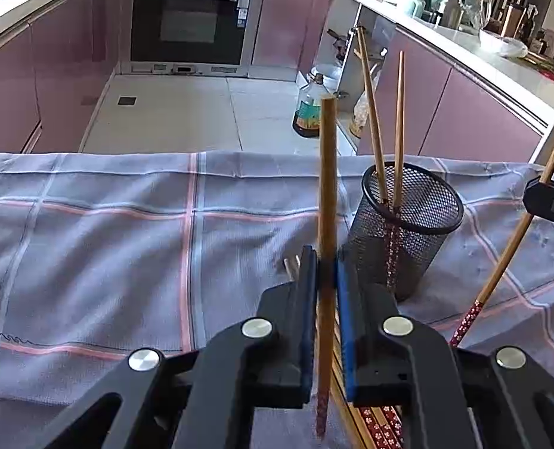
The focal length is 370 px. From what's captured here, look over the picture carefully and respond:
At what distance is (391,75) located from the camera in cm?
133.9

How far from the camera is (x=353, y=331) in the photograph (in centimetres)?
8.3

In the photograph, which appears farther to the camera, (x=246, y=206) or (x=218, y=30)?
(x=218, y=30)

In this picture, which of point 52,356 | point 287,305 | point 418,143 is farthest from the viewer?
point 418,143

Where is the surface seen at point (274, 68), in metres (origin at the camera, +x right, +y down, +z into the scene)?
(-0.037, -1.081, 2.392)

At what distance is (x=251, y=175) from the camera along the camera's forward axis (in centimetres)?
41.4

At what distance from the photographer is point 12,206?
30.3 cm

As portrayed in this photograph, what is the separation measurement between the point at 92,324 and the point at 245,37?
234.0cm

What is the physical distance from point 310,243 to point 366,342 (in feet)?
0.906

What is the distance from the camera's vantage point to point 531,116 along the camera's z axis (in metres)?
0.707

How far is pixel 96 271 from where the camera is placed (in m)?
0.284

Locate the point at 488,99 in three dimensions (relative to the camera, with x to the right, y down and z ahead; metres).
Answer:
(0.578, -0.330, 0.840)

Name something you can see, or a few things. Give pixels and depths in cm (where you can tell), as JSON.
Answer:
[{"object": "grey checked cloth", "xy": [83, 230], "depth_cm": 30.9}, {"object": "oven", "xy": [193, 16], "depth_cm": 201.6}, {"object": "chopstick", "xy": [327, 195]}]

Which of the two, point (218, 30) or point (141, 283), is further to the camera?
point (218, 30)

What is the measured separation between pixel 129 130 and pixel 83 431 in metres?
1.895

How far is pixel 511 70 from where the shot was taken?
83.2 centimetres

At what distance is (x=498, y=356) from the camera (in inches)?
2.58

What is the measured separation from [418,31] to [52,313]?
4.308ft
